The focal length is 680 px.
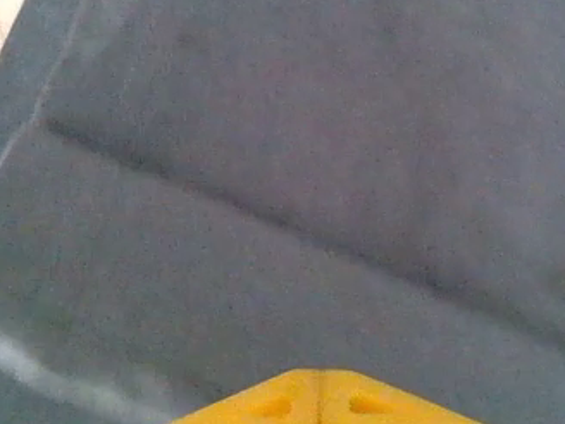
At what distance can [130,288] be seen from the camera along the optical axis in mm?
146

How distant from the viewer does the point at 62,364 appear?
0.14m

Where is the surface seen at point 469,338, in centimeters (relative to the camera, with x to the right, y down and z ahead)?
(4.0, 2.7, 14.6)

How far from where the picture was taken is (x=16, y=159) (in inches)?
5.71

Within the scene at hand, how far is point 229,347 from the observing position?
0.480ft

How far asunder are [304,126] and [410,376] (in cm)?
5.8

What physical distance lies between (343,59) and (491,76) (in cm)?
3.2

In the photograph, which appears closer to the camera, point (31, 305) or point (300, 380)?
point (300, 380)

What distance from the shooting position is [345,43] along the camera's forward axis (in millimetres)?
142

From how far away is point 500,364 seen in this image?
0.479 ft

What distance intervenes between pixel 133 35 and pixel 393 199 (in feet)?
0.21

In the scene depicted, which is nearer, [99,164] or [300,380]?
[300,380]

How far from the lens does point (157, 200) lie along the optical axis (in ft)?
0.48

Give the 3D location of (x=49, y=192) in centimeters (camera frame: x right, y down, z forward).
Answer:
(-4.9, -0.4, 14.5)

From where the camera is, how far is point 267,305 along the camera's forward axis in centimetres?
14.6

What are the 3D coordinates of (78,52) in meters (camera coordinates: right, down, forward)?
(-0.043, -0.034, 0.144)

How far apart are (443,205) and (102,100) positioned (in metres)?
0.08

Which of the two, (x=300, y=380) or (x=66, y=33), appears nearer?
(x=300, y=380)

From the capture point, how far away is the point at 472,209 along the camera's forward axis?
14.4 centimetres

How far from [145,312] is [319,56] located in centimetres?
6.6

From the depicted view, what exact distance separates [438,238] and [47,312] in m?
0.08
